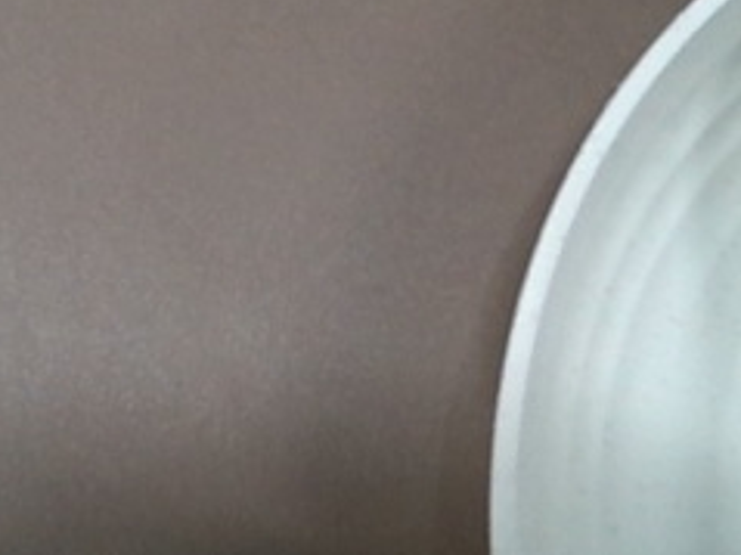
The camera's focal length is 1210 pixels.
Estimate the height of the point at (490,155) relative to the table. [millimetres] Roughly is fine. Roughly 0 millimeters
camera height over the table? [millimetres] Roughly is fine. Roughly 186 millimeters
